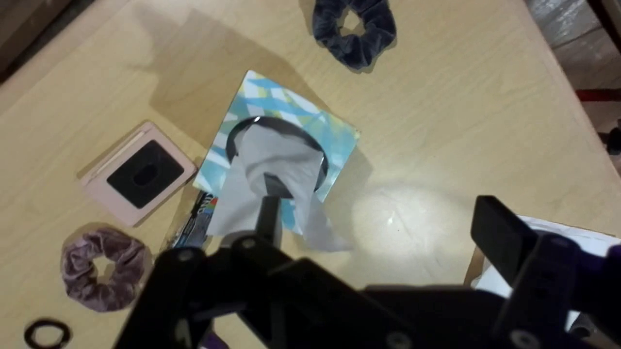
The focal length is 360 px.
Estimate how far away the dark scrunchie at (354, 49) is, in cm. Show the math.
Physical size ≈ 9.2 cm
Edges: (313, 34), (395, 34)
Size in pixels = 395 − 313 = 82 px
Distance from the camera = focal length × physical size / size in pixels = 360 × 9.2 / 82 = 40.4 cm
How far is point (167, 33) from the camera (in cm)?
39.3
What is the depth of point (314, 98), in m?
0.43
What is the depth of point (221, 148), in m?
0.30
